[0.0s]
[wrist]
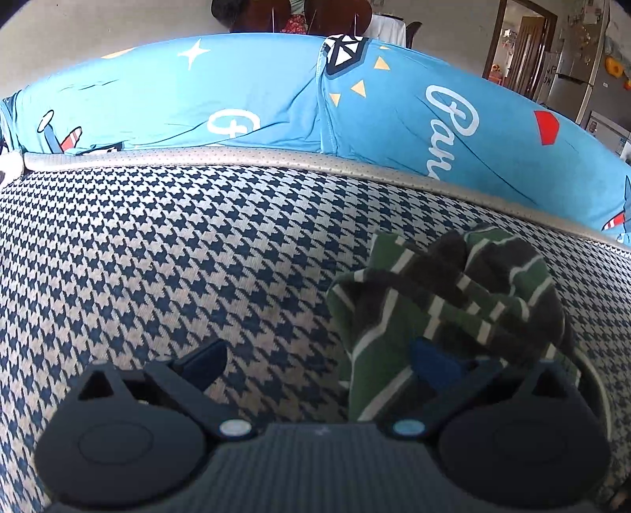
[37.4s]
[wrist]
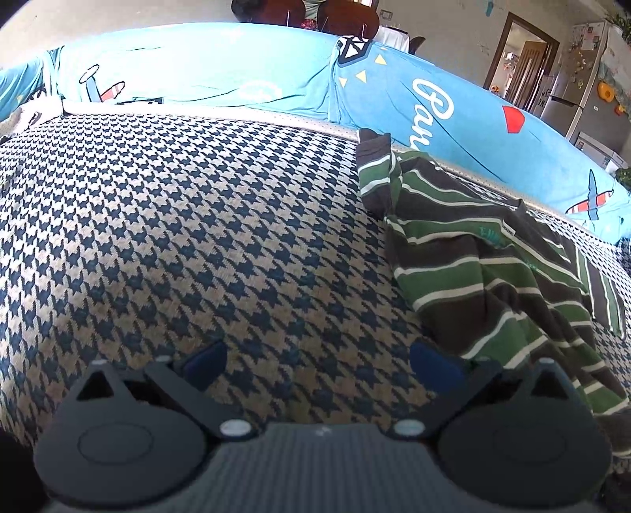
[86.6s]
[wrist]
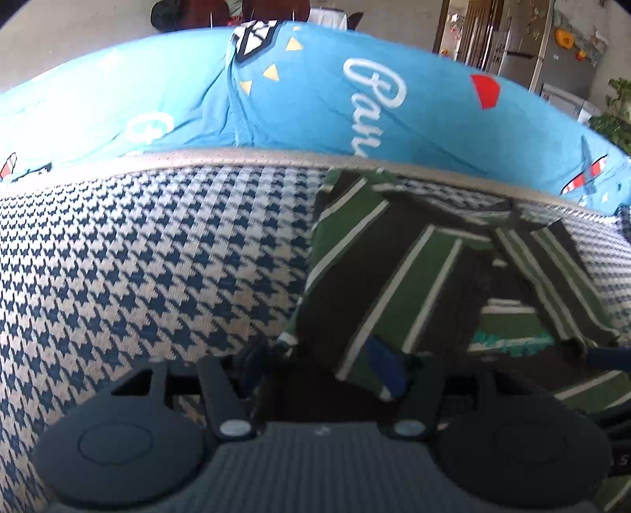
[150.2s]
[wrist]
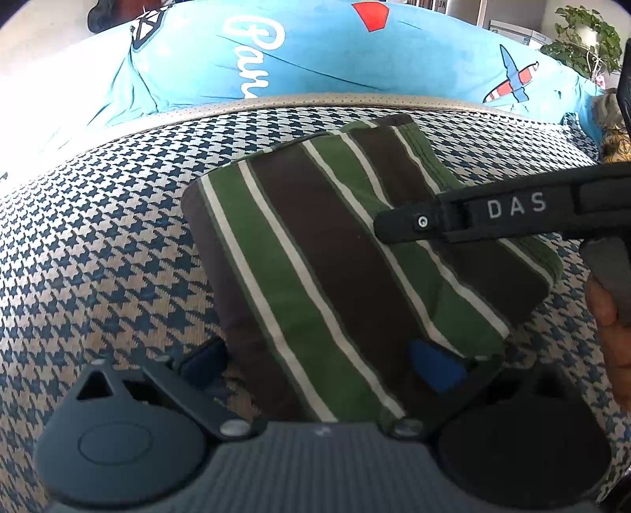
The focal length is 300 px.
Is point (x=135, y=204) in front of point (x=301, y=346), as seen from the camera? no
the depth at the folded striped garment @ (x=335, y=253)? 164 millimetres
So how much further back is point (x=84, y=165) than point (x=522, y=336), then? 106 millimetres
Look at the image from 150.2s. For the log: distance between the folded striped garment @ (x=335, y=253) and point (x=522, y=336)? 132 millimetres
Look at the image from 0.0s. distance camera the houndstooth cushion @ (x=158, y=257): 230 millimetres
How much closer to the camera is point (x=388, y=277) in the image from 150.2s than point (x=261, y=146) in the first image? 195 millimetres
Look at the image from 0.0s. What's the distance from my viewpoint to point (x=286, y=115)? 332 millimetres
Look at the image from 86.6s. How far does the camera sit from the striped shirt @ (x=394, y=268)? 218 millimetres
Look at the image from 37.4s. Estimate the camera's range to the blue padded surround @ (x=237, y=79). 406 millimetres
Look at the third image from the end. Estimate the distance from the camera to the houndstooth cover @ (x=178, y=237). 222 millimetres
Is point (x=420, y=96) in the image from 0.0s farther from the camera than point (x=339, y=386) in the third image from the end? yes
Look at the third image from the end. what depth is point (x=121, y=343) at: 147 millimetres
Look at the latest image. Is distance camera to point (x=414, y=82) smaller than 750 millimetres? yes
